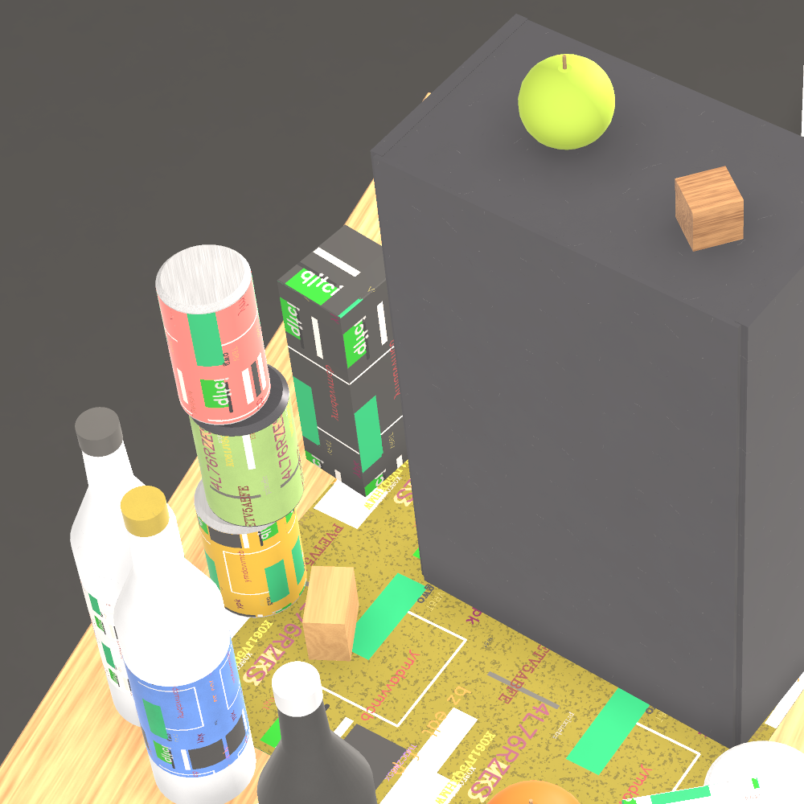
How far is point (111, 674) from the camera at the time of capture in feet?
6.619

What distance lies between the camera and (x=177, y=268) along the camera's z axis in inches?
74.21

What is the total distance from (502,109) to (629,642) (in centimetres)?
41.7

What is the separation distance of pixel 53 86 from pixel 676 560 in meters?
2.222

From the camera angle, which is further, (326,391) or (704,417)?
(326,391)

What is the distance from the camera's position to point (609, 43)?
3880 mm

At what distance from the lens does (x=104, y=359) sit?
11.636 feet

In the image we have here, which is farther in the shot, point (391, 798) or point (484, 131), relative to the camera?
point (391, 798)

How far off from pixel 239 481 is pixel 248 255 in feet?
5.544

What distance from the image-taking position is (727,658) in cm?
191.6

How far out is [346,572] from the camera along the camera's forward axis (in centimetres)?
207.4

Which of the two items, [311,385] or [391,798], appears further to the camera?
[311,385]

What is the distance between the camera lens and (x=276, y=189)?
12.254ft

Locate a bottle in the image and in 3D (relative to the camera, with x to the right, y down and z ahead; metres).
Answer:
[180,663], at (-0.151, 0.178, 1.869)

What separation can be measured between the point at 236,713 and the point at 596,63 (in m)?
0.533

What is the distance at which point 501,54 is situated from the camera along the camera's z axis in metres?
1.850

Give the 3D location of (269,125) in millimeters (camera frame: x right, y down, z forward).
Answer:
(-184, -385, 3824)

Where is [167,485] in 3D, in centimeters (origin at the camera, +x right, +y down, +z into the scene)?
(-28.9, 10.3, 339.4)
